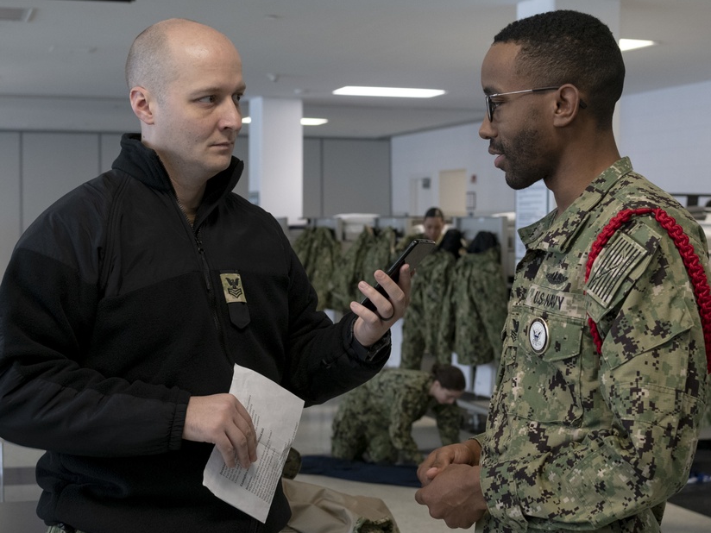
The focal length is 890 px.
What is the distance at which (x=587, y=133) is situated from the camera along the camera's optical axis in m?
1.43

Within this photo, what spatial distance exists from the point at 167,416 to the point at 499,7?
615cm

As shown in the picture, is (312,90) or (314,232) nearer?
(314,232)

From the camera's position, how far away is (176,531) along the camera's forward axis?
1410 millimetres

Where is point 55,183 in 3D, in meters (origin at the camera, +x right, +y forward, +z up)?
(-5.69, 16.83, 1.58)

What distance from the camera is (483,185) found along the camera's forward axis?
14932 millimetres

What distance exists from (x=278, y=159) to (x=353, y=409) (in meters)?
6.54

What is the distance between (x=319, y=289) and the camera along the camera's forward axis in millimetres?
8684

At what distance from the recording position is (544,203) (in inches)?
259

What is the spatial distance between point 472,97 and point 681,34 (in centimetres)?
456

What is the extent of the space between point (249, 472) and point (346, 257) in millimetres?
6843

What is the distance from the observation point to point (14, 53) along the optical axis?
889cm

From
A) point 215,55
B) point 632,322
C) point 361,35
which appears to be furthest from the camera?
point 361,35

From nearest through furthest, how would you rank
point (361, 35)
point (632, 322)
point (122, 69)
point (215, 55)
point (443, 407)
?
point (632, 322), point (215, 55), point (443, 407), point (361, 35), point (122, 69)

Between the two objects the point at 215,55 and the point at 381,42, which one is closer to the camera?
the point at 215,55

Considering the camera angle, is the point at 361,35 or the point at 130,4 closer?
the point at 130,4

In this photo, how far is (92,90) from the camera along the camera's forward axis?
11.7m

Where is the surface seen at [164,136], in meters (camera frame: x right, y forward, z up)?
(-0.33, 1.52, 0.22)

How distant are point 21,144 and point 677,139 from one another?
11787 mm

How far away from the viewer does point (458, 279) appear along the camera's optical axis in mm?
6572

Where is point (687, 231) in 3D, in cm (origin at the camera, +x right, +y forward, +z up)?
(49, 131, 5)

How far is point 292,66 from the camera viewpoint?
9657 millimetres

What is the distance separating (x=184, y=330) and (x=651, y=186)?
0.78 meters
